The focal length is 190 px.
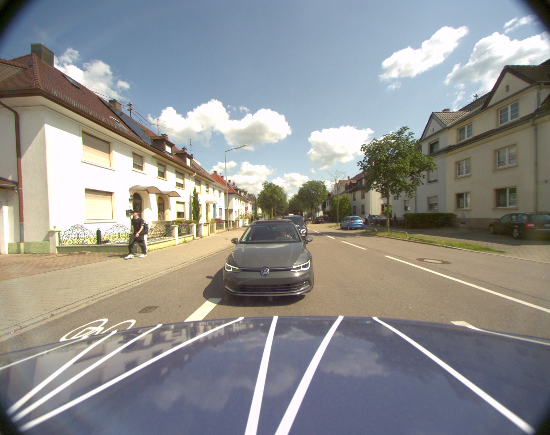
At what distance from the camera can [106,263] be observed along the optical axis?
678 cm

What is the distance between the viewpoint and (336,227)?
25.4 metres

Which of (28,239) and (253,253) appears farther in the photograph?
(28,239)

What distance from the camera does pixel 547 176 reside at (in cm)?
1188

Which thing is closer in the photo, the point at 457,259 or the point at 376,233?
the point at 457,259

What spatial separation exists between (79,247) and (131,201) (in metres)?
4.50

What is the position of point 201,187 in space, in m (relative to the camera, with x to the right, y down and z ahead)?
(-9.00, -3.93, 23.35)

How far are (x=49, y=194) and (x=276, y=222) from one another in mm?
37825

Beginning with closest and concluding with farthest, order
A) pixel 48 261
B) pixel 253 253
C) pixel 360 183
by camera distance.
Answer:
pixel 253 253
pixel 48 261
pixel 360 183

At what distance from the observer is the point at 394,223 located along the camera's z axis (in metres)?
24.1

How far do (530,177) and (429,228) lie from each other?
7.45 m

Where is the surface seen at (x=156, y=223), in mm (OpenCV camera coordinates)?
(-8743, 267, 14092)

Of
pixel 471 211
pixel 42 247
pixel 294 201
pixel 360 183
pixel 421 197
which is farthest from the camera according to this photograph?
pixel 294 201

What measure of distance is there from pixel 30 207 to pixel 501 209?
2760 cm

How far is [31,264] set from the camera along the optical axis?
6.75 metres

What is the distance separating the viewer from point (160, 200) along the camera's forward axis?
15.8 m

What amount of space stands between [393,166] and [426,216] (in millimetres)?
8748

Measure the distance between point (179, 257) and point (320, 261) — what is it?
18.9 feet

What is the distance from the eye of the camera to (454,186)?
1830 cm

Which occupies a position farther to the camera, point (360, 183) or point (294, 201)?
point (294, 201)

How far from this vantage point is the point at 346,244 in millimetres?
10982

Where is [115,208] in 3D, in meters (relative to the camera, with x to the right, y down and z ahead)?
(-9.27, -0.61, 11.12)

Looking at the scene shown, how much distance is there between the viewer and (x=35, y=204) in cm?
789
